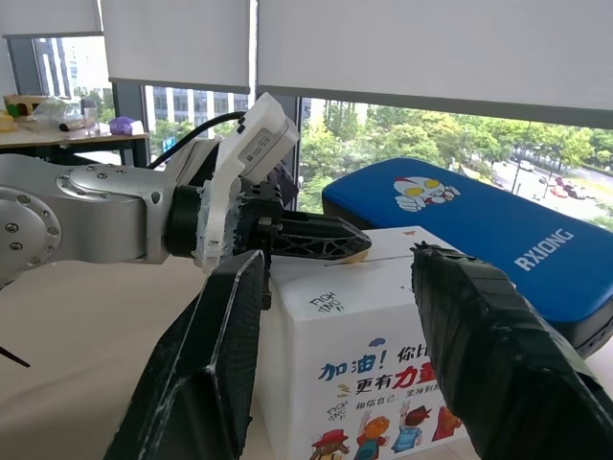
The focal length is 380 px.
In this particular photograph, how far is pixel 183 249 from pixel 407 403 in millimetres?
182

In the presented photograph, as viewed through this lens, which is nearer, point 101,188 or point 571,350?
point 571,350

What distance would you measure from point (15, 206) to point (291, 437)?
0.203m

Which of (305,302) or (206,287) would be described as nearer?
(206,287)

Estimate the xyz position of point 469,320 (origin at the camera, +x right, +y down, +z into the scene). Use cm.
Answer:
(3.1, 1.7, 6.8)

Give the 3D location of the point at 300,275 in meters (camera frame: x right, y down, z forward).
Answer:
(0.000, 0.030, 0.239)

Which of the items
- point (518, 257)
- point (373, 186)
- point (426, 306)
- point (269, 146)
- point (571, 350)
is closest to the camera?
point (571, 350)

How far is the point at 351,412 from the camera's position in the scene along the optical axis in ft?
0.794

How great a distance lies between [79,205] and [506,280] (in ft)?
0.662

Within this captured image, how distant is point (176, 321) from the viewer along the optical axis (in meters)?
0.069

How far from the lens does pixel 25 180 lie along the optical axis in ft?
0.649

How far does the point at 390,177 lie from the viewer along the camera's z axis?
52.8cm

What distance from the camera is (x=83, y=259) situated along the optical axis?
0.694ft

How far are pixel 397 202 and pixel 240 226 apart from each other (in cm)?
30.3

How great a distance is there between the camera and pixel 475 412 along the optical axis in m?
0.069

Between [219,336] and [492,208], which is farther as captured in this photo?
[492,208]

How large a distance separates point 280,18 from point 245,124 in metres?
0.789

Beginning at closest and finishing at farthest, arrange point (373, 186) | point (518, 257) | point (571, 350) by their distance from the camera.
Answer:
1. point (571, 350)
2. point (518, 257)
3. point (373, 186)

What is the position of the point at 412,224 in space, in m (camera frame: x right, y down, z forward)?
(0.130, -0.005, 0.436)

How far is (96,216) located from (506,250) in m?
0.364

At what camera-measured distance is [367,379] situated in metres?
0.235

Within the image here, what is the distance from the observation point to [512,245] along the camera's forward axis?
38.1 cm

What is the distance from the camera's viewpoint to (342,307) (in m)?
0.215
